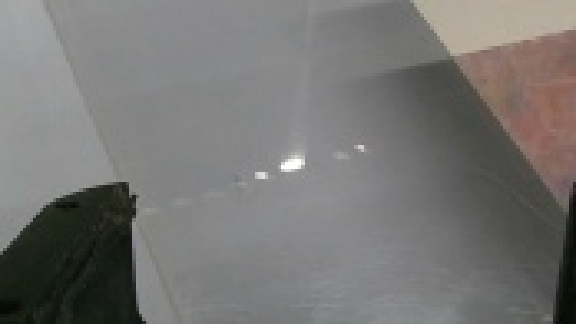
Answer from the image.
How much farther from the viewer is pixel (48, 14) than pixel (100, 312)? I need it in metres.
0.069
What's the camera depth reading for pixel (567, 51)? I need it in metres.
0.145
How long would a straight line from pixel (48, 14) to pixel (484, 34) be? I need it in metres.
0.090
At what distance from the camera does pixel (8, 104) appear? I need it in metres.
0.143
What depth would a depth sensor at the camera report for pixel (504, 269)? I need it in metres.
0.155
